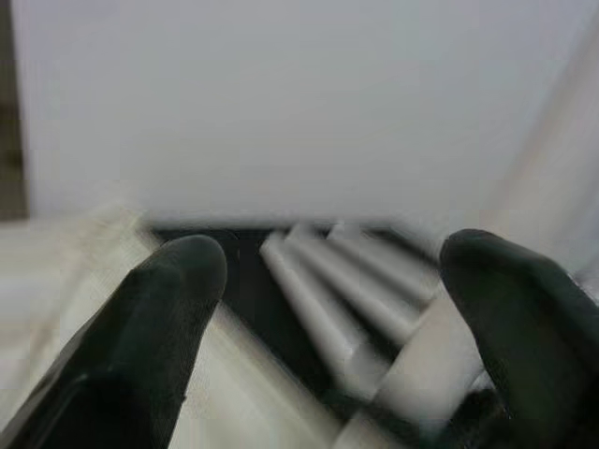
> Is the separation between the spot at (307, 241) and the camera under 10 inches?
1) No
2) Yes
1) No
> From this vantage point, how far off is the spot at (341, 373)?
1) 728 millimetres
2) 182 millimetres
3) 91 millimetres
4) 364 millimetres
4) 364 millimetres
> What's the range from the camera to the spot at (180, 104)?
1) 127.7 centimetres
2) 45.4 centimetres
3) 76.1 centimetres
2) 45.4 centimetres
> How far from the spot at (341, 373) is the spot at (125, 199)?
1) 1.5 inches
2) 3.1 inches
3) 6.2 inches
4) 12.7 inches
4) 12.7 inches
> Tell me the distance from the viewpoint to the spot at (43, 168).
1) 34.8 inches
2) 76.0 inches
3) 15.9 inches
3) 15.9 inches
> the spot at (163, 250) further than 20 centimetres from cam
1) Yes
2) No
2) No
